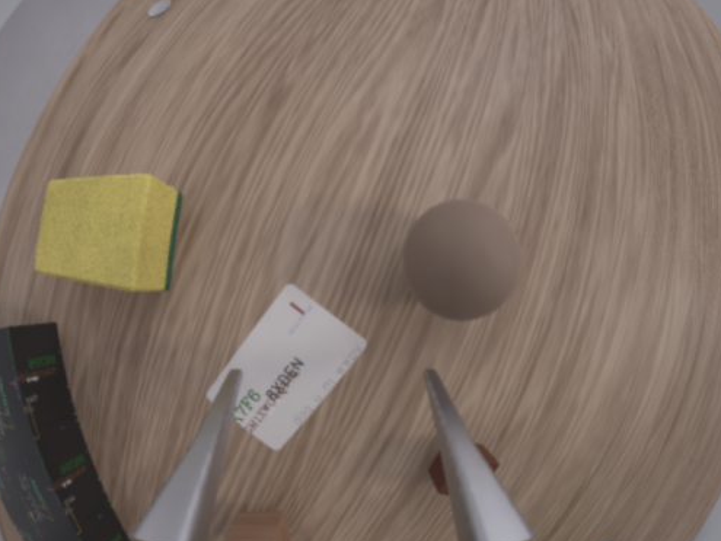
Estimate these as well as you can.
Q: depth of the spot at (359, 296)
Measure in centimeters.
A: 16.9
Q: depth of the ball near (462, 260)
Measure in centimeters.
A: 11.7
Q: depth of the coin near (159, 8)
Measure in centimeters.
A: 17.2
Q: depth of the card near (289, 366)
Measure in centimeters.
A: 16.4
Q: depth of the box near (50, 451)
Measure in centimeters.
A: 11.4
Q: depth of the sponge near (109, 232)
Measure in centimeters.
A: 12.5
